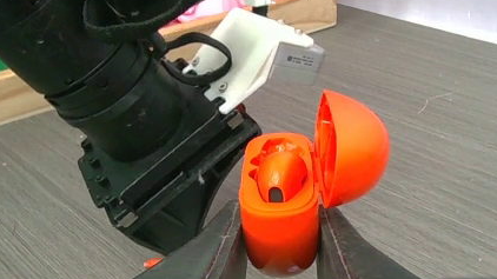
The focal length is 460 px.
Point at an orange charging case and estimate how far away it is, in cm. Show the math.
Location: (292, 172)
Edges: (245, 246), (361, 104)
Span in pixels = sqrt((361 - 245)**2 + (246 - 104)**2) = 183 px
True span ~ 4.8 cm
Depth = focal length * true span / span in pixels = 460 * 4.8 / 183 = 12.1 cm
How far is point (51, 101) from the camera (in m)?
0.220
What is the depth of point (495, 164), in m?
0.394
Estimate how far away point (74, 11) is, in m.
0.194
